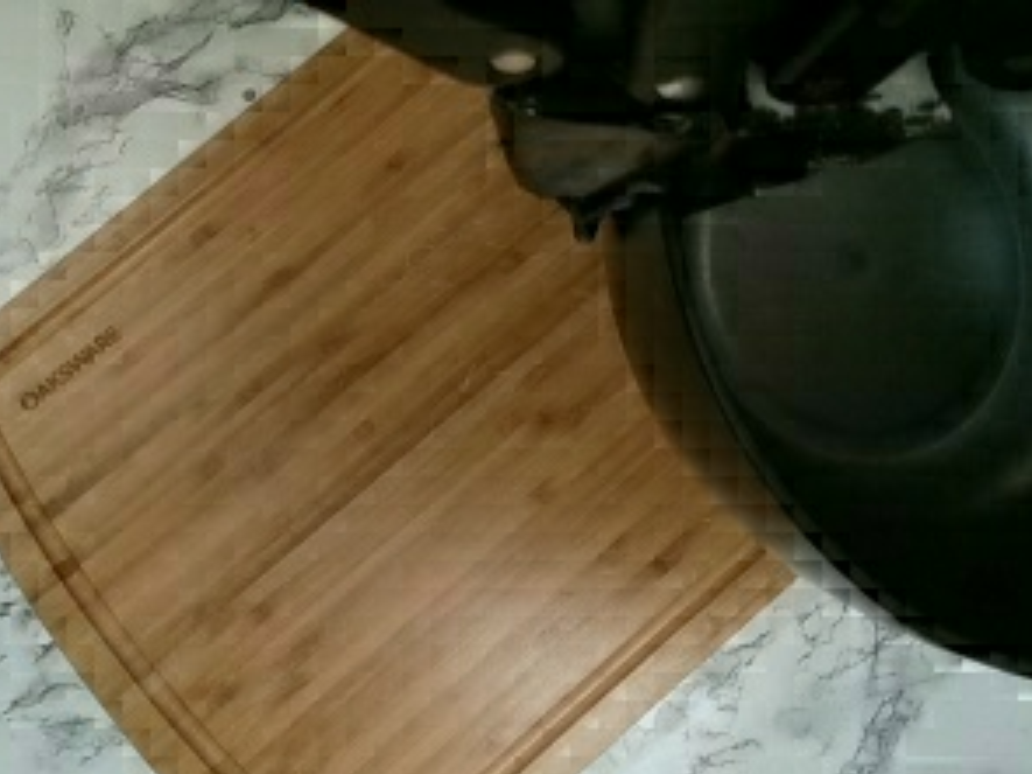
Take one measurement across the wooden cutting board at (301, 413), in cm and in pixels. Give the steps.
Physical size ~ 29.6 cm
Endpoints: (134, 204), (582, 764)
Size in the image = sqrt((582 - 134)**2 + (764 - 204)**2) = 717 px
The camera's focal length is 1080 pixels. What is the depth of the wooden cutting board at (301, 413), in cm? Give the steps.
Distance = focal length * physical size / size in the image = 1080 * 29.6 / 717 = 44.6 cm
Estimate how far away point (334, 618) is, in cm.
42.7
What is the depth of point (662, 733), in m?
0.427
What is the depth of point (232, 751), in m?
0.420
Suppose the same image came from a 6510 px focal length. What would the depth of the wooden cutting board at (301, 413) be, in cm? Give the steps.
Distance = focal length * physical size / size in the image = 6510 * 29.6 / 717 = 268.8 cm
